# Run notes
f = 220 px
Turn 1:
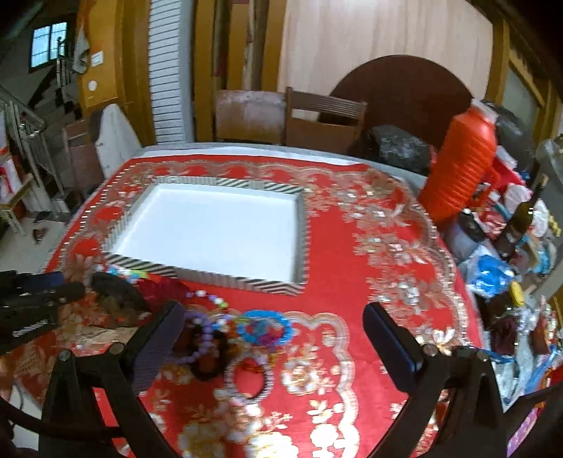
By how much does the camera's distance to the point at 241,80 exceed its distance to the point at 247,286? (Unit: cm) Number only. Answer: 56.0
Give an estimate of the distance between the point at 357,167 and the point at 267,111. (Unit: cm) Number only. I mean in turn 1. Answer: 59.4
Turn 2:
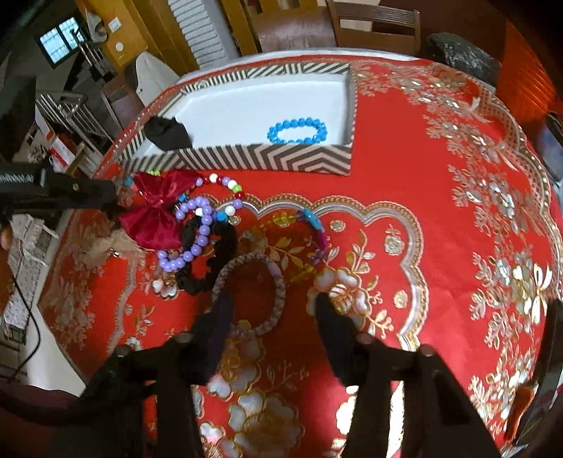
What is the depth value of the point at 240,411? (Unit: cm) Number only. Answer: 11.9
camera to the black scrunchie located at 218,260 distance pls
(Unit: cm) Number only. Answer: 17.0
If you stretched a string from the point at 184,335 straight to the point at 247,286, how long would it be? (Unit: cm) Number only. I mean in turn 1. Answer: 10.7
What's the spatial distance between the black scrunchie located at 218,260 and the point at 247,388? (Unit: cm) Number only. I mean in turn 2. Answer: 10.2
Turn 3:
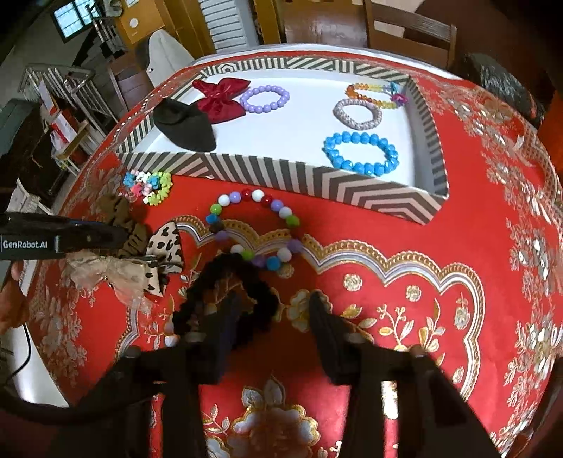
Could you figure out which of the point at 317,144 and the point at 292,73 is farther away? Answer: point at 292,73
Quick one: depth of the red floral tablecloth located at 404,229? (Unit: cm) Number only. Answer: 13.7
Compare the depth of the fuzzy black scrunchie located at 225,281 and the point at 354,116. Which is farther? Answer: point at 354,116
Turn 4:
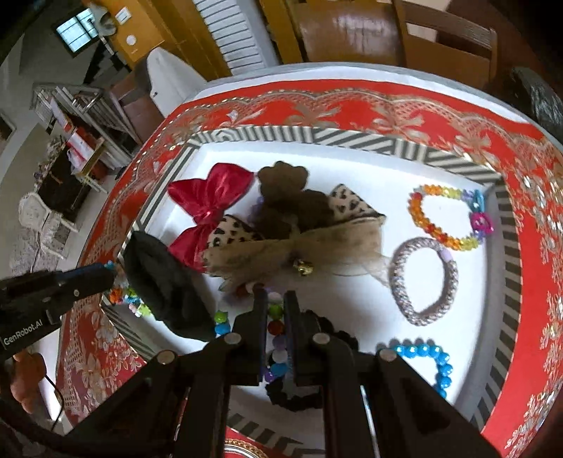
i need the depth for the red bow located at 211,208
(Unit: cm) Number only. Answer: 18.2
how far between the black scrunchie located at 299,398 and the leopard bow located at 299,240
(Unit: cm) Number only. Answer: 10.4
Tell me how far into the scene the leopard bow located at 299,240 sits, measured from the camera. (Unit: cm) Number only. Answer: 13.3
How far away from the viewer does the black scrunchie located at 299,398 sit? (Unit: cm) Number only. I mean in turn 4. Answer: 11.0
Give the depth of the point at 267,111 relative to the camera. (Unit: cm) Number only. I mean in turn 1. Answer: 91.6
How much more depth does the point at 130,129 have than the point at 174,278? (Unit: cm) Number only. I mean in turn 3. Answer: 14.8
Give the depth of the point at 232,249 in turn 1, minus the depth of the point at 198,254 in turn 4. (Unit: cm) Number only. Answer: 17.6
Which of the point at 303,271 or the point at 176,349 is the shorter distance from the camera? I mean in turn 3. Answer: point at 176,349
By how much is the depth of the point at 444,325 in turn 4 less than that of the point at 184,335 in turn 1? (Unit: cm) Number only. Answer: 13.0
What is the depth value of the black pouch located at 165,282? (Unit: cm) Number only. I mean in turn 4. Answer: 14.2
